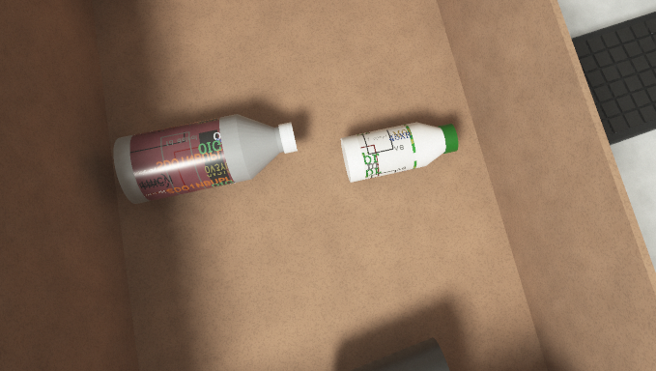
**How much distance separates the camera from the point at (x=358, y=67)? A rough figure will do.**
Roughly 57 centimetres

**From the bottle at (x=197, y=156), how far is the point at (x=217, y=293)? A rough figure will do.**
Roughly 14 centimetres

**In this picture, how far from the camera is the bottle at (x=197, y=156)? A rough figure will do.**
Roughly 48 centimetres

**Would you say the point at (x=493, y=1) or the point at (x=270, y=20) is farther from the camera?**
The point at (x=270, y=20)

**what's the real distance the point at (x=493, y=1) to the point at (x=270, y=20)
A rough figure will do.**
Roughly 26 centimetres

